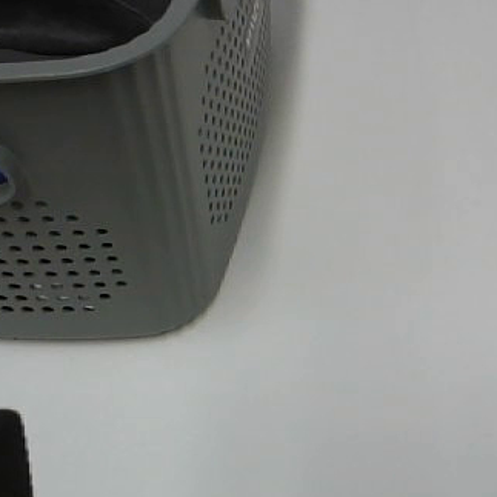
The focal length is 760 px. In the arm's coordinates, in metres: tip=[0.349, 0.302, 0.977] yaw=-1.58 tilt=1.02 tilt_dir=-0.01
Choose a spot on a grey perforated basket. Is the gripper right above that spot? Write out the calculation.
Grey perforated basket: at (74, 188)
Going straight down, the gripper lands: below the image
Gap right in the image ≈ -0.107 m
Gap up in the image ≈ 0.173 m
Image right, in the arm's axes = (cos(yaw), sin(yaw)) = (cos(-1.58), sin(-1.58)) = (-0.009, -1.000)
Image up, in the arm's axes = (-sin(yaw), cos(yaw)) = (1.000, -0.009)
Move = gap right × image right + gap up × image up = -0.107 × (-0.009, -1.000) + 0.173 × (1.000, -0.009) = (0.174, 0.105) m
Goal = tip + move = (0.349, 0.302) + (0.174, 0.105) = (0.523, 0.407) m
Distance to move = √(0.174² + 0.105²) = 0.203 m
Lined up (within 0.02 m)? 0.203 ≥ 0.02, so no
